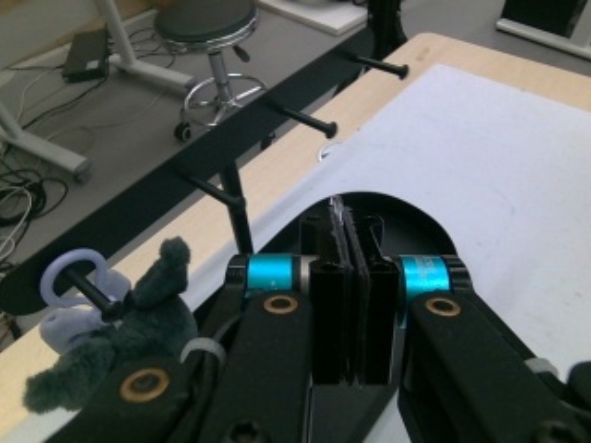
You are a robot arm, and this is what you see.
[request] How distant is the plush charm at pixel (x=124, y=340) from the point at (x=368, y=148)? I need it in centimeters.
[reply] 35
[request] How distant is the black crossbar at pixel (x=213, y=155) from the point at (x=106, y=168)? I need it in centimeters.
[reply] 143
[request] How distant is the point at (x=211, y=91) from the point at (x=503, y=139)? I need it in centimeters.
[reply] 140
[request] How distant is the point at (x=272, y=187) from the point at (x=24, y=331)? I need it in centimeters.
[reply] 98
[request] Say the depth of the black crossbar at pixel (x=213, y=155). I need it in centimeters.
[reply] 20
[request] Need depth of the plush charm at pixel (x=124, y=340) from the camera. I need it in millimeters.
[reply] 197
